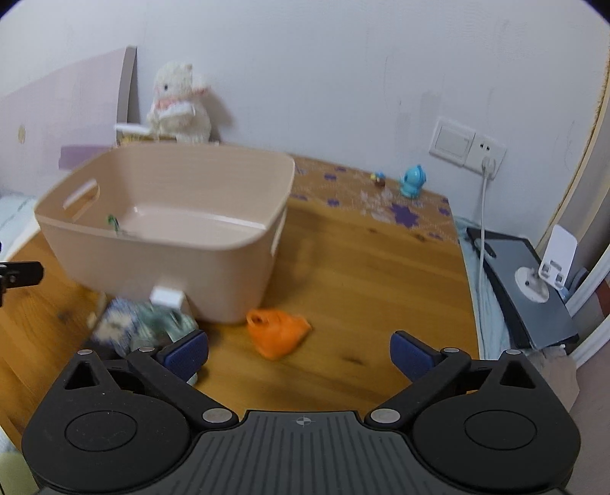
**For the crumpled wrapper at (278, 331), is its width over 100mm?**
no

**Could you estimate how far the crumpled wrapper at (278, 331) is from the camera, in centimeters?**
27.4cm

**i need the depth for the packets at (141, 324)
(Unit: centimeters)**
23.8cm

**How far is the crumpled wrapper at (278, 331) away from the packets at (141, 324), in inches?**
5.3in

